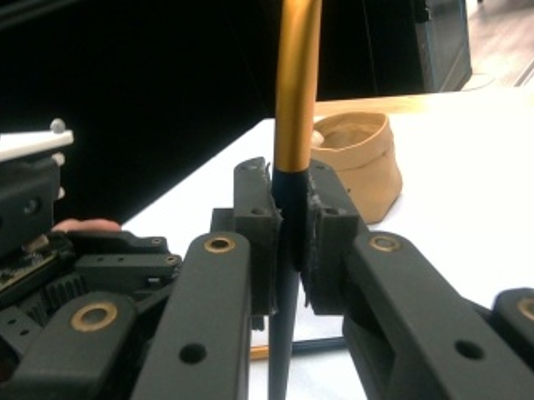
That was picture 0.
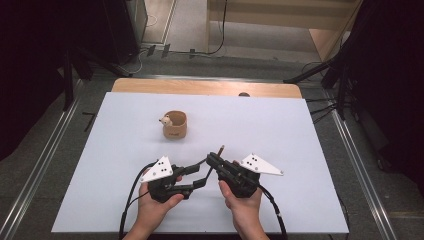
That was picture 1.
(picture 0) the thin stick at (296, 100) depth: 3.3 inches
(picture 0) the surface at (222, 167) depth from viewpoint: 20.6 inches
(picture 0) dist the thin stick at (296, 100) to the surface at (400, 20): 58.2 inches
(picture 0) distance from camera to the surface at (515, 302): 2.4 inches
